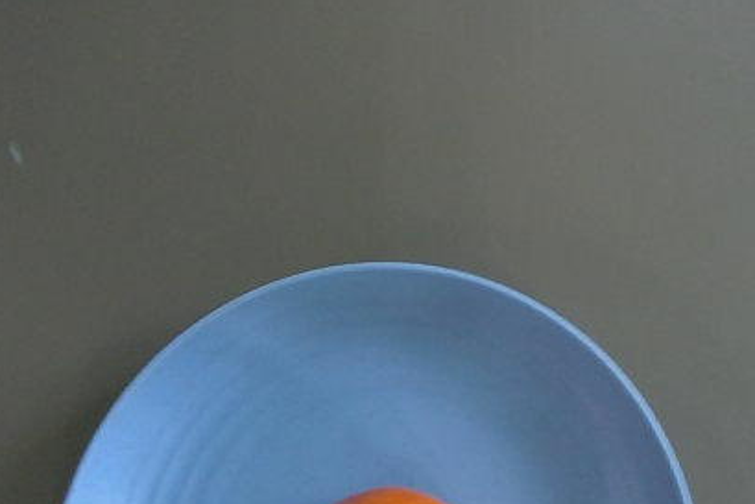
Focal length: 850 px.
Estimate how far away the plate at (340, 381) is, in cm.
30.2
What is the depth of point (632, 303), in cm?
34.0
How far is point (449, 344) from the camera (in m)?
0.32
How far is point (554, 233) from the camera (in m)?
0.34
